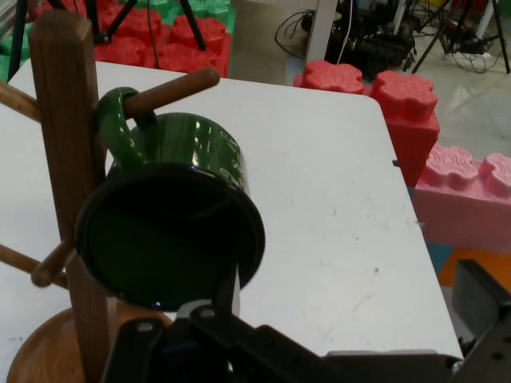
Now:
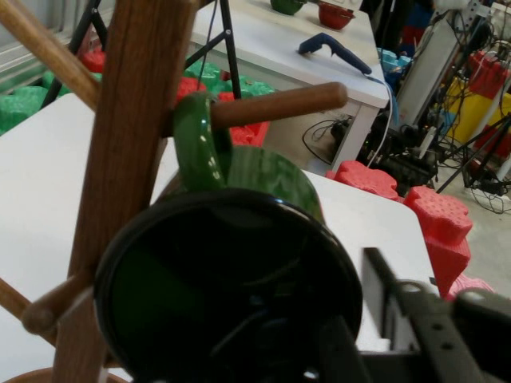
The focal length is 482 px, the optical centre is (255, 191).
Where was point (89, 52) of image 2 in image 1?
[38, 5]
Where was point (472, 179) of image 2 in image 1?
[451, 42]
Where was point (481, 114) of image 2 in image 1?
out of view
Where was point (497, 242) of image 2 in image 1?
[481, 102]
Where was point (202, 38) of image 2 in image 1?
out of view
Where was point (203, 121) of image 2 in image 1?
[119, 115]
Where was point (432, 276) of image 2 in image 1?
[395, 159]
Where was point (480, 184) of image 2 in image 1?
[460, 47]
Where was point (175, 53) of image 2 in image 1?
[83, 76]
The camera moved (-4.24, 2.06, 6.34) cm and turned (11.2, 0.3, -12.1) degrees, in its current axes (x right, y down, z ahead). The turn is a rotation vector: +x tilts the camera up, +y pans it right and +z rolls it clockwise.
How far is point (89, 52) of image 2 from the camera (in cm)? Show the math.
Match in image 1: (38, 5)
Lens distortion: small
With the camera's turn undone = (38, 5) rotated by (-11.2, -0.3, 12.1) degrees = (80, 68)
Parallax in y = 68 - 52 = 16 px
Pixels from centre = 68 - 191 = -123 px
Depth = (focal length * move down - pixels from centre * move ahead) / parallax = (482 * 2.06 - (-123) * 6.34) / 16 = (992.92 - (-779.82)) / 16 = 1772.74 / 16 = 110.8 cm
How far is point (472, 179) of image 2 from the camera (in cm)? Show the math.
Match in image 1: (451, 42)
Lens distortion: small
With the camera's turn undone = (451, 42) rotated by (-11.2, -0.3, 12.1) degrees = (458, 182)
Parallax in x = 458 - 472 = -14 px
Pixels from centre = 458 - 255 = 203 px
Depth = (focal length * move right - pixels from centre * move ahead) / parallax = (482 * (-4.24) - 203 * 6.34) / (-14) = (-2043.68 - 1287.02) / (-14) = -3330.7 / (-14) = 237.9 cm
